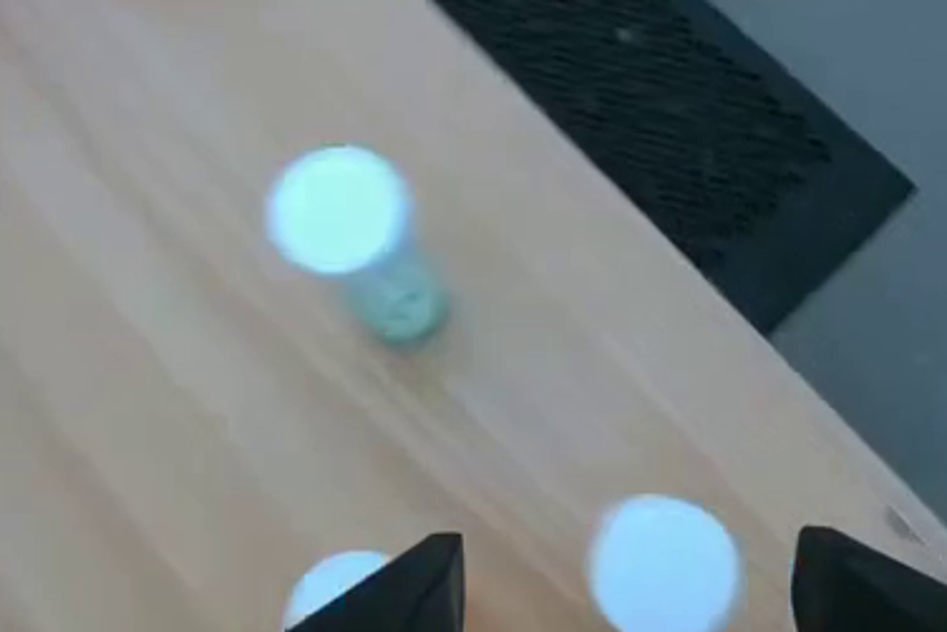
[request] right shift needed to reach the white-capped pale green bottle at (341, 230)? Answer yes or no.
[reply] No.
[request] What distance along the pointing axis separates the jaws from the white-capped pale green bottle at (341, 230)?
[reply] Around 6.3 cm.
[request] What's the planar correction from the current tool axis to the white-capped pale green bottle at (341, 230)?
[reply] Left: 5.2 cm, up: 3.6 cm.
